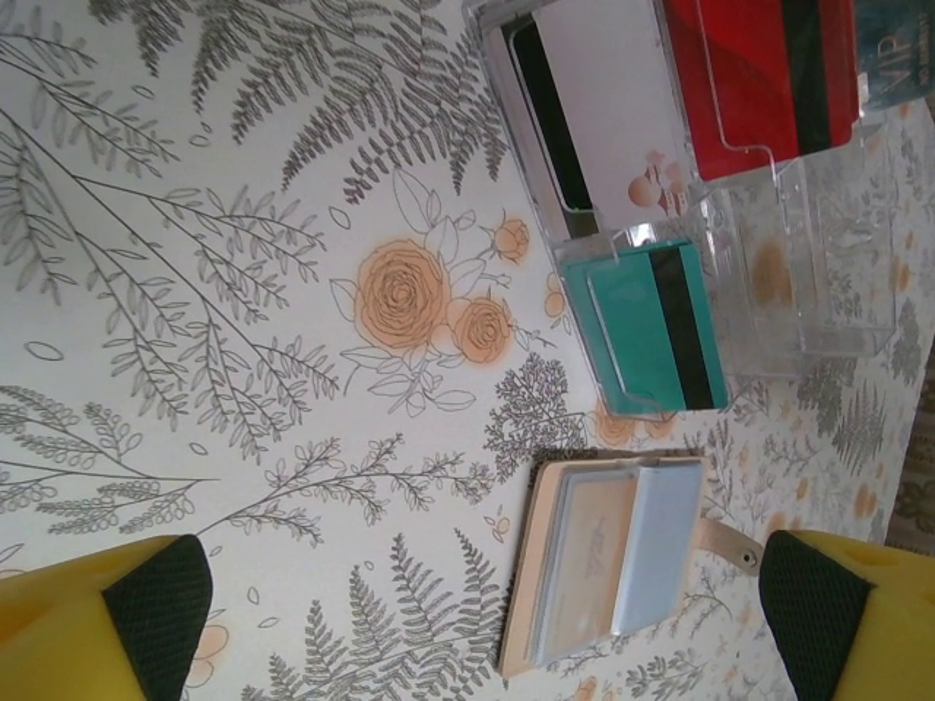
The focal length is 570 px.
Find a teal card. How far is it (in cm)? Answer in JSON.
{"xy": [643, 329], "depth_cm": 25.5}
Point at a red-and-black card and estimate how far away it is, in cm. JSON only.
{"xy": [760, 73], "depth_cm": 20.7}
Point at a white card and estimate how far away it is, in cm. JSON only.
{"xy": [608, 102], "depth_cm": 20.6}
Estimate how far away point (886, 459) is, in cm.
63.9
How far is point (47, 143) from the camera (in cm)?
13.7
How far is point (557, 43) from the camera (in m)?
0.20
